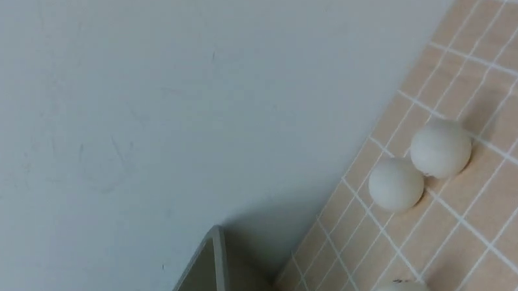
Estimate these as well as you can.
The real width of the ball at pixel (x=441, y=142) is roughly 3.9 centimeters.
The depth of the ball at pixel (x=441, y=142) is 38.7 centimeters.
